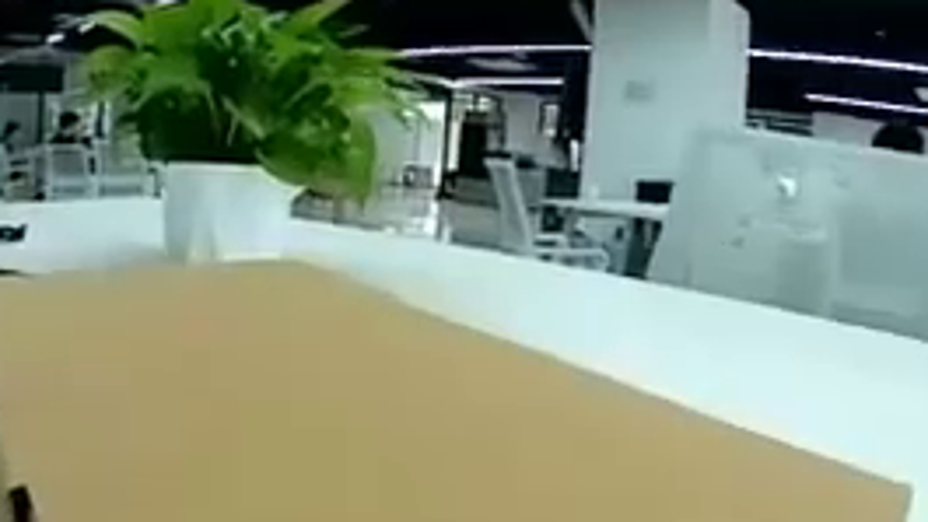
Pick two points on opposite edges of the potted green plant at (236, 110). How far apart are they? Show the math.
Physical span ~ 24.9 cm
Edges: (149, 153), (363, 48)
Span in pixels = sqrt((363 - 149)**2 + (153 - 48)**2) = 238 px
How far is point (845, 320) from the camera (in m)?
0.845
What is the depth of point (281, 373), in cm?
16.8
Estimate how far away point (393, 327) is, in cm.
20.8
